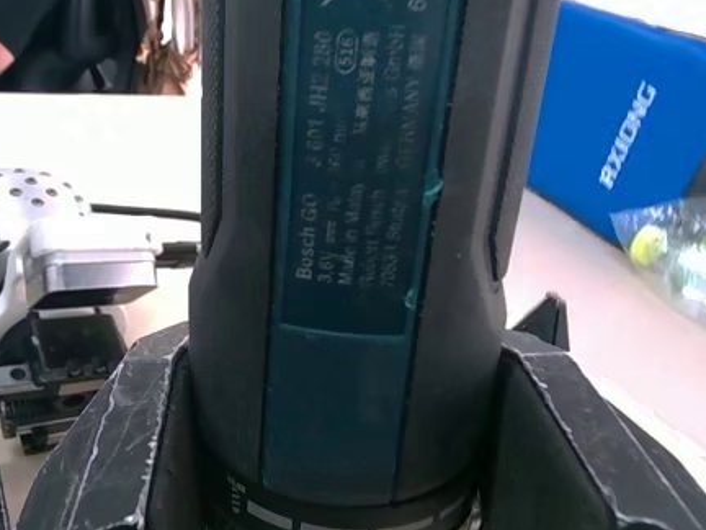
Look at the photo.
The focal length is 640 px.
real distance the screwdriver @ column 360, row 208 to the spot at column 206, row 211 (inches): 0.6
real distance the spot at column 31, row 216 to the spot at column 451, row 159 (inches): 10.0
real distance the spot at column 569, row 220 to the spot at column 31, row 319 (inches): 22.4
real distance the spot at column 579, row 388 to the spot at column 620, row 151 (inches): 24.6
closer to camera (the screwdriver @ column 360, row 208 vs the spot at column 31, row 216): screwdriver @ column 360, row 208
camera-to-spot at column 31, row 319 distance (inches): 9.5
the spot at column 206, row 211 camera depth (inches): 2.6
nearer the camera, the spot at column 620, row 151 or the spot at column 451, row 159: spot at column 451, row 159
